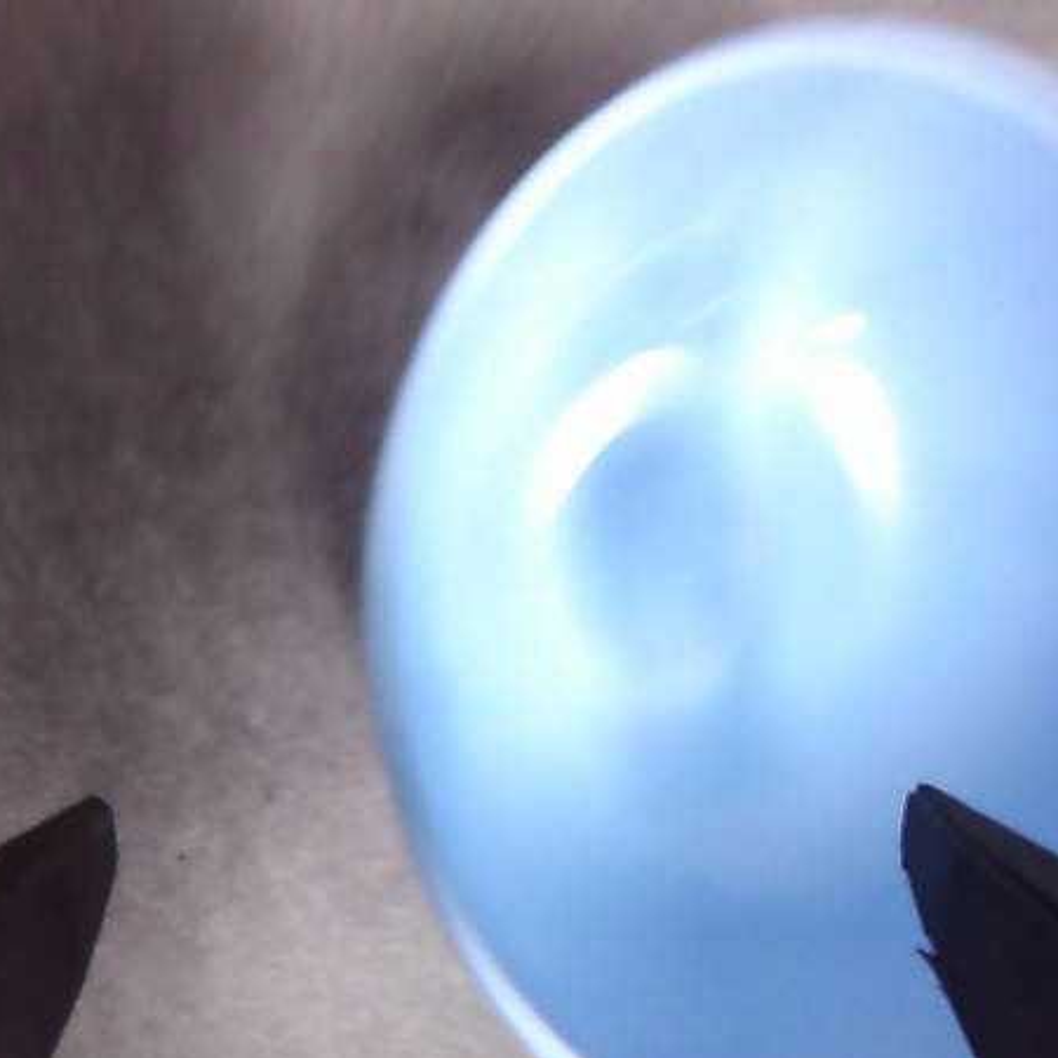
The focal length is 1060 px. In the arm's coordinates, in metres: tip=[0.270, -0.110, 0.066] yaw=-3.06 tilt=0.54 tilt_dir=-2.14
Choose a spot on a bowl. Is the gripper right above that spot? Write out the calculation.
Bowl: at (805, 588)
Spot straight below the gripper: (477, 800)
Offset right in the picture ≈ 0.067 m
Offset up in the picture ≈ 0.029 m
Picture right, in the arm's axes = (cos(yaw), sin(yaw)) = (cos(-3.06), sin(-3.06)) = (-0.997, -0.082)
Picture up, in the arm's axes = (-sin(yaw), cos(yaw)) = (0.082, -0.997)
Move = offset right × picture right + offset up × picture up = 0.067 × (-0.997, -0.082) + 0.029 × (0.082, -0.997) = (-0.064, -0.034) m
New position = tip + move = (0.270, -0.110) + (-0.064, -0.034) = (0.206, -0.144) m
Length of the move = √((-0.064)² + (-0.034)²) = 0.072 m
Lined up (within 0.02 m)? 0.072 ≥ 0.02, so no
